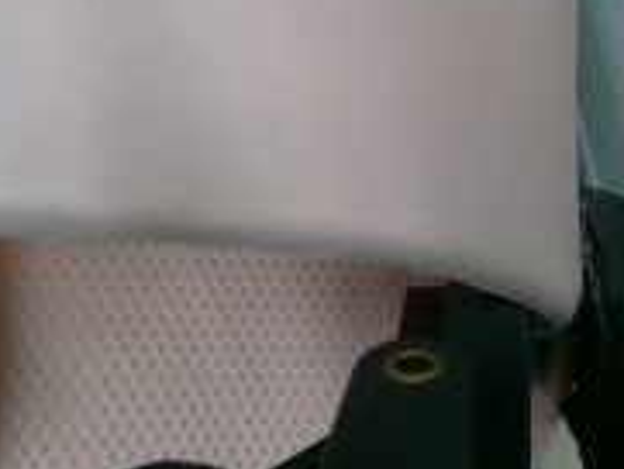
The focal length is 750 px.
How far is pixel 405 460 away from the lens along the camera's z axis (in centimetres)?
6.3

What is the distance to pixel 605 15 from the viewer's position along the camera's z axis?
23.5cm

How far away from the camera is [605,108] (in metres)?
0.238

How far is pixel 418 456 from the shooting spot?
2.50 inches

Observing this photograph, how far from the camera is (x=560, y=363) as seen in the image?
91mm

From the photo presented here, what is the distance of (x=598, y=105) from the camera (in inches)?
9.35
